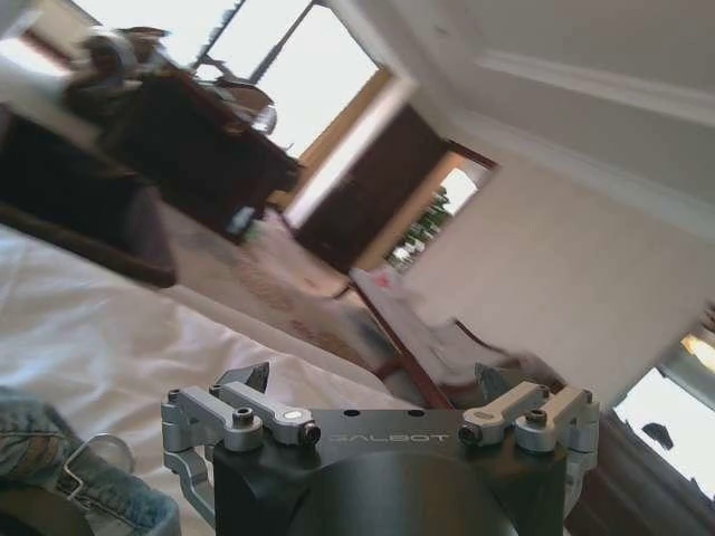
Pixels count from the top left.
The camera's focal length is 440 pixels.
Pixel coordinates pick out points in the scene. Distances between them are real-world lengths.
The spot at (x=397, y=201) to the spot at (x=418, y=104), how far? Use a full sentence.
The actual distance between the spot at (x=397, y=201) and the spot at (x=418, y=104) is close to 1.13 meters.
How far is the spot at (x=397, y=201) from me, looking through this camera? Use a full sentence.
In camera coordinates, the spot at (x=397, y=201) has a depth of 5.32 meters.
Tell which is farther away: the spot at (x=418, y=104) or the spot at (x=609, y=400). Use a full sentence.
Of the spot at (x=418, y=104) and the spot at (x=609, y=400), the camera is farther from the spot at (x=418, y=104).
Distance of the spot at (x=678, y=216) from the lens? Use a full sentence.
The camera depth at the spot at (x=678, y=216) is 3.25 meters.
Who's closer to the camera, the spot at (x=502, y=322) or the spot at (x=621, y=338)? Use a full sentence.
Looking at the spot at (x=502, y=322) and the spot at (x=621, y=338), the camera sits closer to the spot at (x=621, y=338).
